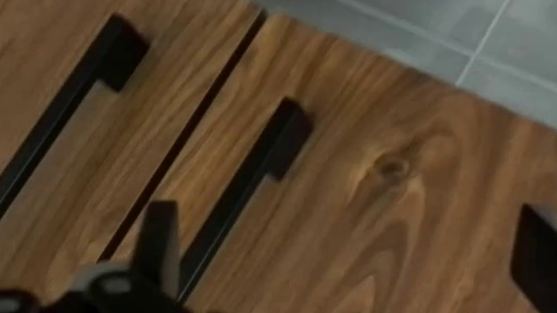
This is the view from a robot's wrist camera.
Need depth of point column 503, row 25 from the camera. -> 0.709 m
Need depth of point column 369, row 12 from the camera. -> 0.737 m
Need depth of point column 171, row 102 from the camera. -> 0.335 m
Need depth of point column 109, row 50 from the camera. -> 0.313 m
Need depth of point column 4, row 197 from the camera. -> 0.297 m
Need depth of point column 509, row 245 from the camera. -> 0.283 m
